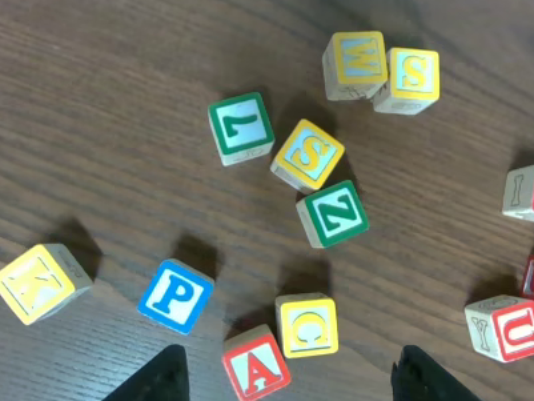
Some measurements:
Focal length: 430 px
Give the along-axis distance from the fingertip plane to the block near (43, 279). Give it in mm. The block near (43, 279) is 109 mm ahead.
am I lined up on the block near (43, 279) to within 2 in No
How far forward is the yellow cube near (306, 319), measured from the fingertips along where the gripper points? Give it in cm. It's 11.5 cm.
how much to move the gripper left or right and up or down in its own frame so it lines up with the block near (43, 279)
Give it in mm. The gripper should go 123 mm left and 51 mm down.
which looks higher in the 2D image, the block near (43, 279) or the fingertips The block near (43, 279) is higher in the 2D image.
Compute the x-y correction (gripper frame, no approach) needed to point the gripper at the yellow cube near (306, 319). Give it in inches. Move 0.4 in right and 3.1 in down.
